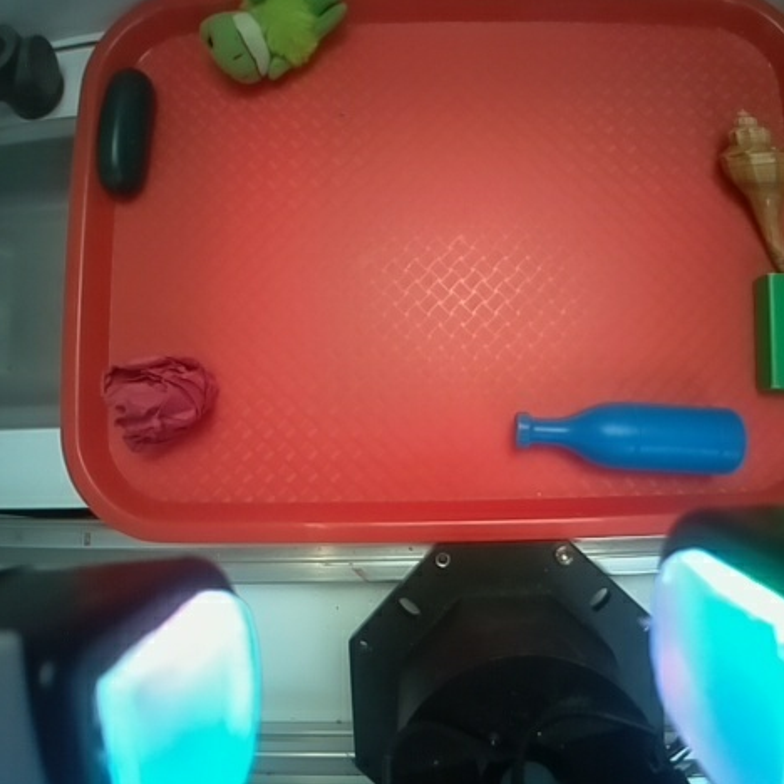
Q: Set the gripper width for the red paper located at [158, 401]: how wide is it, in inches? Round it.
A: I'd put it at 2 inches.
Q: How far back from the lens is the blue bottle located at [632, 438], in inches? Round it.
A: Roughly 11 inches from the viewpoint.
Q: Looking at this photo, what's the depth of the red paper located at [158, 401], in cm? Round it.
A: 25 centimeters or so.
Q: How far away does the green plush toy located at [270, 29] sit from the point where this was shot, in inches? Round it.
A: 11 inches or so.
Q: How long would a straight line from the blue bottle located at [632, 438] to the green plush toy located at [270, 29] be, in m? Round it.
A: The distance is about 0.29 meters.
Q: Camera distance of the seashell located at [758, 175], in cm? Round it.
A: That's 29 centimeters.
